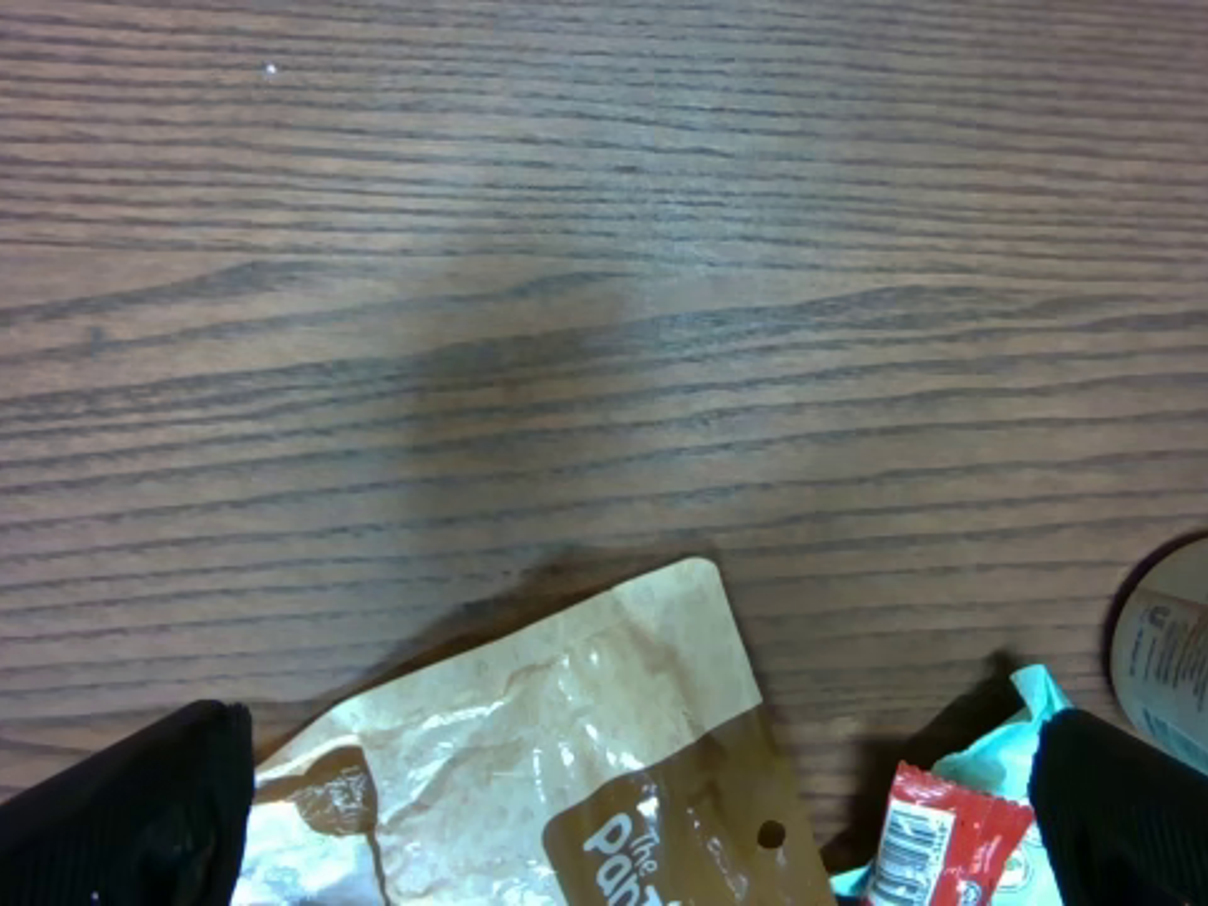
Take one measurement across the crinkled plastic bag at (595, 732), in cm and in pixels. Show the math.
Physical span ≈ 12.2 cm
Edges: (295, 737), (769, 730)
Apparent span = √((769 − 295)² + (737 − 730)²) = 474 px
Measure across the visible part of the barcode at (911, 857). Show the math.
Physical span ≈ 1.4 cm
Edges: (883, 851), (941, 865)
Apparent span = √((941 − 883)² + (865 − 851)²) = 60 px
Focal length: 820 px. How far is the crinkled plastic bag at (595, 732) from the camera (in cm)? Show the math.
Distance from the camera = focal length × physical span ÷ apparent span = 820 × 12.2 ÷ 474 = 21.1 cm
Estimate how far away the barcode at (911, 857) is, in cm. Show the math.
Distance from the camera = focal length × physical span ÷ apparent span = 820 × 1.4 ÷ 60 = 19.1 cm
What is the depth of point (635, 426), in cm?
20.7
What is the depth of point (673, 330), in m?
0.204
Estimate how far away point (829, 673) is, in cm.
22.2
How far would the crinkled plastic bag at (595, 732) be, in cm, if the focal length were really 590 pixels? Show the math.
Distance from the camera = focal length × physical span ÷ apparent span = 590 × 12.2 ÷ 474 = 15.2 cm
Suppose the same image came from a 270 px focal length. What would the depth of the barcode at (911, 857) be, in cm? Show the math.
Distance from the camera = focal length × physical span ÷ apparent span = 270 × 1.4 ÷ 60 = 6.3 cm
